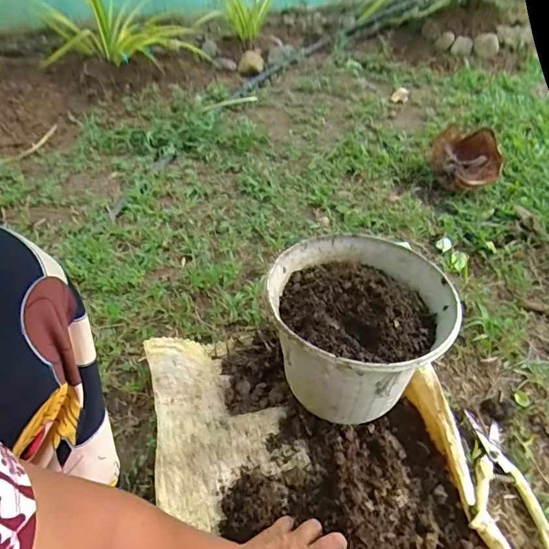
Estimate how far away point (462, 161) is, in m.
0.93
